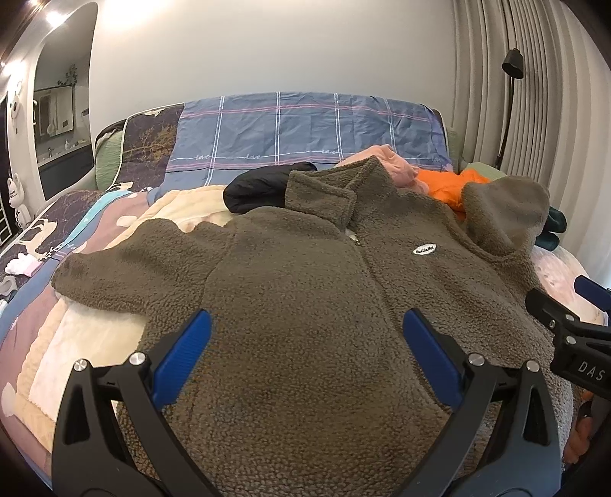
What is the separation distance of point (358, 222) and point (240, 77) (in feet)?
4.03

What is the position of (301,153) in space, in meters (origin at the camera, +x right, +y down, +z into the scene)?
(-0.019, -0.435, 1.079)

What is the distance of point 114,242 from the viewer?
45.0cm

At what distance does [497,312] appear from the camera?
8.50 inches

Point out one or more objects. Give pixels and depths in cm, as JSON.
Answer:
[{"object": "fleece jacket", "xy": [305, 306], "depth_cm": 26.0}]

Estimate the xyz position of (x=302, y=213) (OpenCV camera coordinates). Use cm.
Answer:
(-0.5, -5.4, 41.4)

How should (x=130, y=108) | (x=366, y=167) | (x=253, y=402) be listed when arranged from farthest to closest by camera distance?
(x=130, y=108), (x=366, y=167), (x=253, y=402)

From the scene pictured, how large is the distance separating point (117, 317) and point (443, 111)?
1.96m

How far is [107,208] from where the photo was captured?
57.2 cm

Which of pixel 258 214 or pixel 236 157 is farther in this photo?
pixel 236 157

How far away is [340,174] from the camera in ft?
1.55

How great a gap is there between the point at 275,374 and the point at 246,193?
14.65 inches

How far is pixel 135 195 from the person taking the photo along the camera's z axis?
688 millimetres

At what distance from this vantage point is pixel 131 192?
0.71 meters

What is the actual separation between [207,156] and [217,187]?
30.1cm

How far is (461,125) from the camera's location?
4.211 ft

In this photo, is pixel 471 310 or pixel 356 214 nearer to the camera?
pixel 471 310

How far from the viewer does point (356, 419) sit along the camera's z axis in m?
0.14
